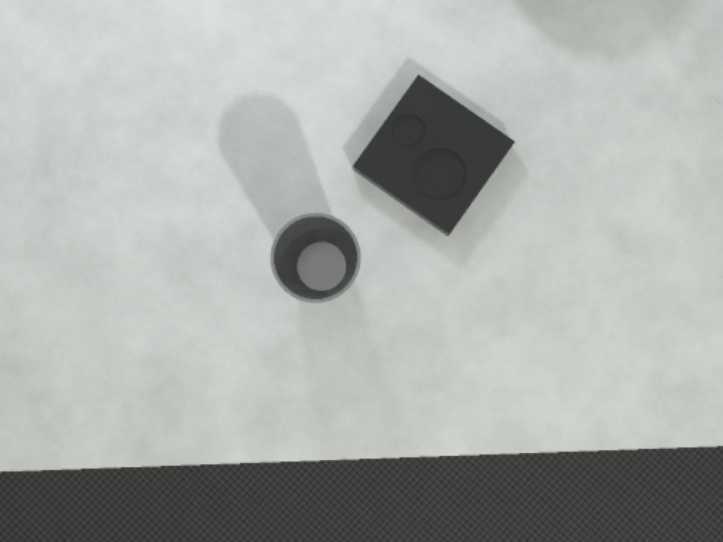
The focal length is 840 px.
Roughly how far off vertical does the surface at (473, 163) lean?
89 degrees
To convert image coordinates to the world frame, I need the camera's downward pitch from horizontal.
86 degrees
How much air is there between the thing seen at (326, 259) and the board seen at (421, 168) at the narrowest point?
6.4 centimeters
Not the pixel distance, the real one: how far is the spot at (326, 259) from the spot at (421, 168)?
12.4 centimeters
